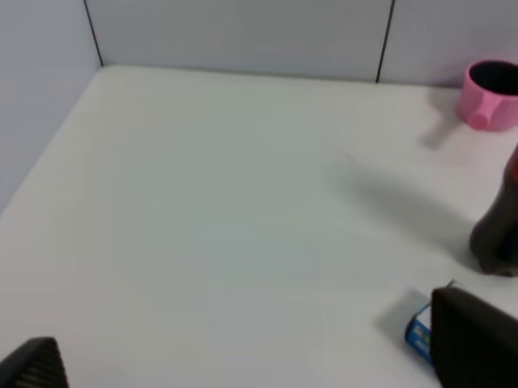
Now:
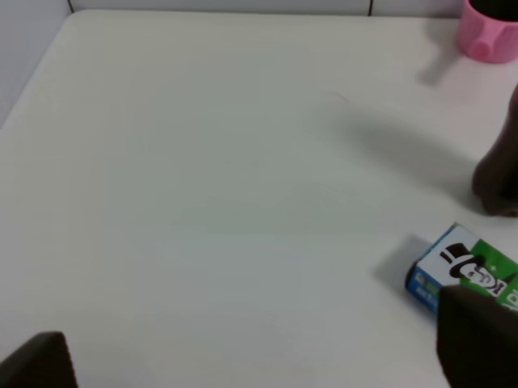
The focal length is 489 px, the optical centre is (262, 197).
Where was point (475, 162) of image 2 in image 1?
[472, 223]
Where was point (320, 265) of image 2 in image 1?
[324, 314]
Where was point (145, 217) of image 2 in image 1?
[161, 259]
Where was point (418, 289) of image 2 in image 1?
[417, 342]
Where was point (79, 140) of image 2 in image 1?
[104, 184]
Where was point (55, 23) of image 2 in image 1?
[87, 75]
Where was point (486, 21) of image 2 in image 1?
[485, 94]
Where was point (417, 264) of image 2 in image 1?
[416, 318]
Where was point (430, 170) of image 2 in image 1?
[431, 229]
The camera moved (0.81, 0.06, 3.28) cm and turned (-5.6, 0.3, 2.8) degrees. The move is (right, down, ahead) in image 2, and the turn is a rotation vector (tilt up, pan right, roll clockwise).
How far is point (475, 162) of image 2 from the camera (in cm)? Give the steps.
Match in image 1: (472, 223)
Lens distortion: small
Without the rotation = (472, 223) rotated by (5.6, -0.3, -2.8) degrees = (469, 165)
Shift in x = 469 - 475 = -6 px, too small to triangulate
Depth ≈ 49.3 cm
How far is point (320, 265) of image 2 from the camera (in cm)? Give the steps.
Match in image 1: (324, 314)
Lens distortion: small
Without the rotation = (324, 314) rotated by (5.6, -0.3, -2.8) degrees = (325, 261)
Shift in x = 325 - 320 = 5 px, too small to triangulate
Depth ≈ 42.2 cm
